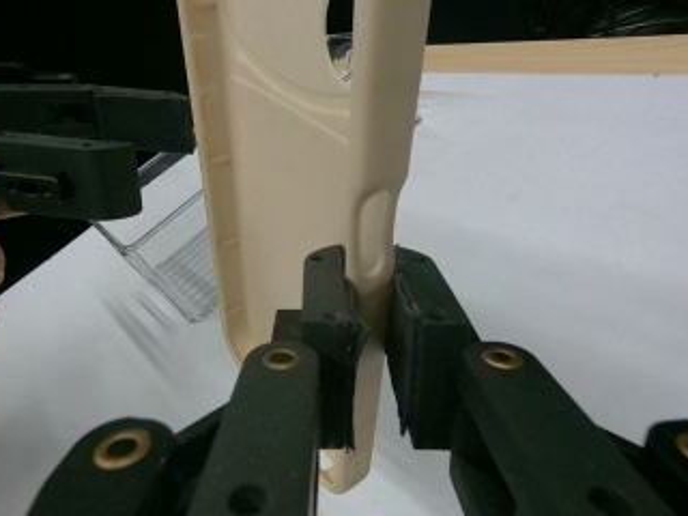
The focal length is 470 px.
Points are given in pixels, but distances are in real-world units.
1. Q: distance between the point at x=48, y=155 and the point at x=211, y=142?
0.049 meters.
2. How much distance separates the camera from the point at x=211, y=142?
0.131 meters.
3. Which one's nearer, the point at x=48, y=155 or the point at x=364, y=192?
The point at x=364, y=192.
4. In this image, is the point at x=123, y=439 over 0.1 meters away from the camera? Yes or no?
No.
